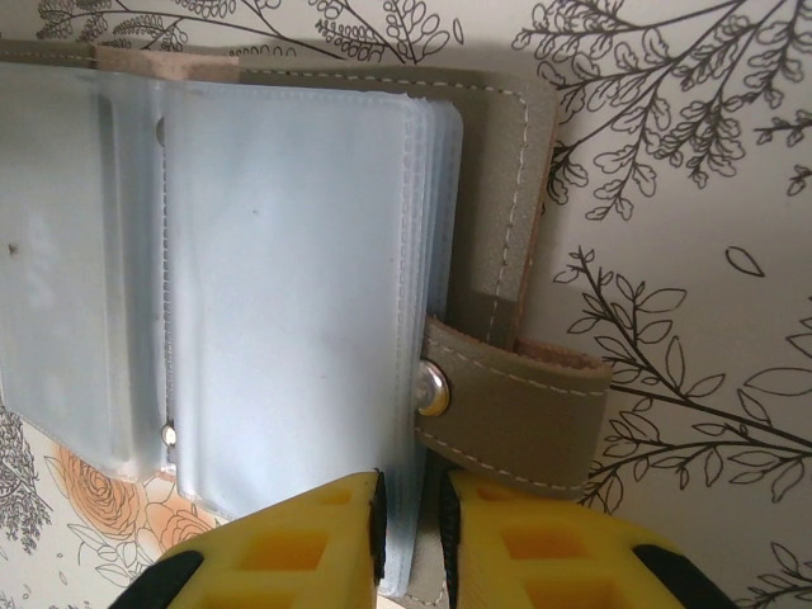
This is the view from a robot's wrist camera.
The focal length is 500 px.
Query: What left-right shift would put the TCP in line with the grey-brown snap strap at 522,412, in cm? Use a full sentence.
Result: For the fingers to line up with the grey-brown snap strap at 522,412, the hand should shift 1.5 cm right.
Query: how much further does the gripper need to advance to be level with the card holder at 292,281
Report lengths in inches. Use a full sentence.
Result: The approach depth from the fingertips to the card holder at 292,281 is about 0.5 in.
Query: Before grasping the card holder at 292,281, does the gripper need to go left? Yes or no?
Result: Yes.
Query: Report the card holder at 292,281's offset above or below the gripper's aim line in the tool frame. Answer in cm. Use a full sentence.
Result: The up/down move of the end effector in its own frame that lines it up with the card holder at 292,281 is 3.8 cm up.
